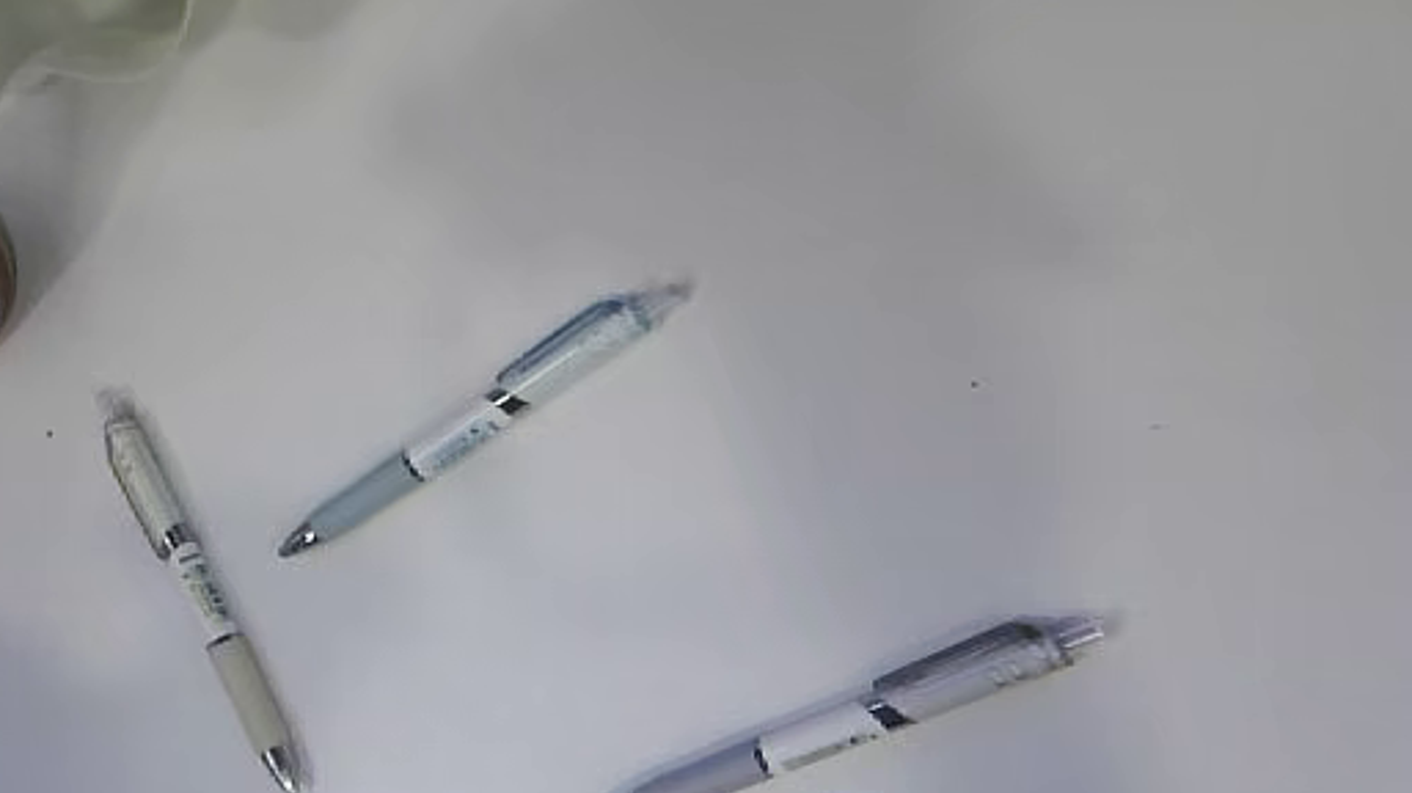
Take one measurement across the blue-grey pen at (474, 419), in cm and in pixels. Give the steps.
Real span ≈ 14.8 cm
Endpoints: (282, 555), (669, 284)
Span in pixels = √((669 − 282)² + (555 − 284)²) = 472 px
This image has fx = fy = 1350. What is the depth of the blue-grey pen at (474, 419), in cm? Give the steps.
Distance = focal length × real span / span in pixels = 1350 × 14.8 / 472 = 42.3 cm
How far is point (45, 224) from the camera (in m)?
0.472
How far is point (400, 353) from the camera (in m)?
0.422
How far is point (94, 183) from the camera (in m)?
0.464
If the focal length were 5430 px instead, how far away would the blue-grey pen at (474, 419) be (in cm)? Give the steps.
Distance = focal length × real span / span in pixels = 5430 × 14.8 / 472 = 170.3 cm
